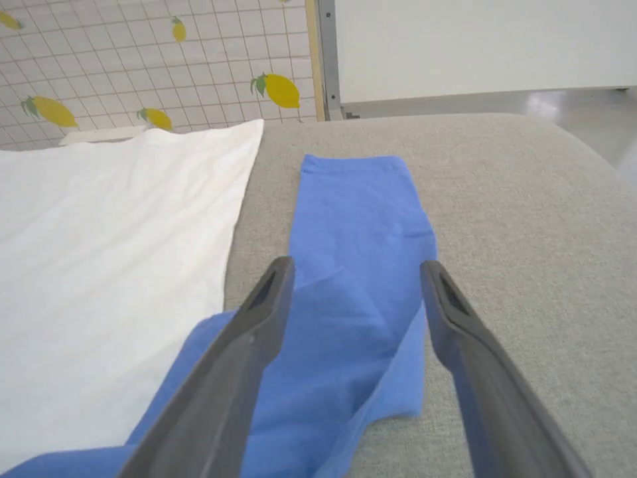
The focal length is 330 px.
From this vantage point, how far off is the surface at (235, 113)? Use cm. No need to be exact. Approx. 90 centimetres
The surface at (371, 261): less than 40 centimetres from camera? Yes
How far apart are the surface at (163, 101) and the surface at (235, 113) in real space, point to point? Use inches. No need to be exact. Approx. 7 inches
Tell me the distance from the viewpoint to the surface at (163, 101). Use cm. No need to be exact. Approx. 87 centimetres
